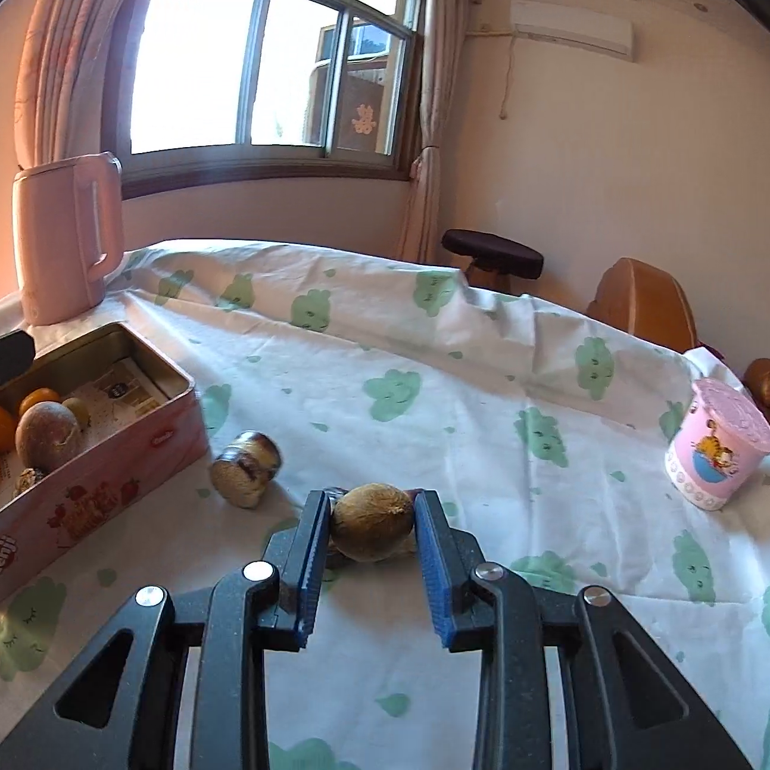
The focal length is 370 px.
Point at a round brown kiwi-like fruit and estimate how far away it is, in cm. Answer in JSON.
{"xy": [373, 518], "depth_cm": 11.1}
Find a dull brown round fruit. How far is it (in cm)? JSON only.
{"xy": [55, 440], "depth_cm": 15.7}
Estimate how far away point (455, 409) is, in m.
0.28
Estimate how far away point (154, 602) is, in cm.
6.0
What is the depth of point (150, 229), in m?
0.98
